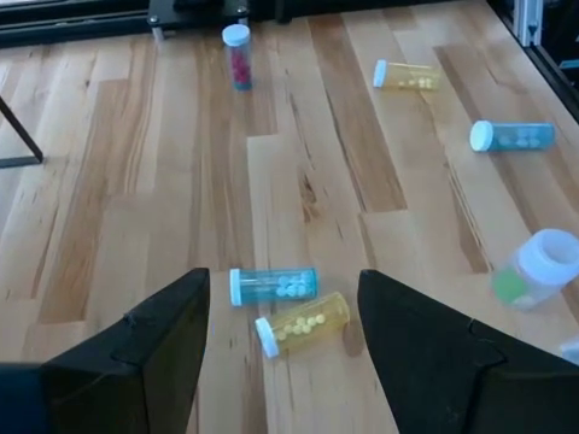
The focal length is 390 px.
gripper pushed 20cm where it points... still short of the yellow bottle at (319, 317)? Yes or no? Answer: no
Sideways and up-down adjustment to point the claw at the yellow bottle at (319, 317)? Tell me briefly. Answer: Go 3.4cm to the right and 10.2cm down.
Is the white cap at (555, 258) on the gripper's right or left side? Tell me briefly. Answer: From what I can see, right.
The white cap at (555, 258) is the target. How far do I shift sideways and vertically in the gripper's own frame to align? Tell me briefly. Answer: Move 16.9cm to the right and 4.5cm down.
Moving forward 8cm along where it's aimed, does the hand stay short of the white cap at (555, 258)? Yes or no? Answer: yes
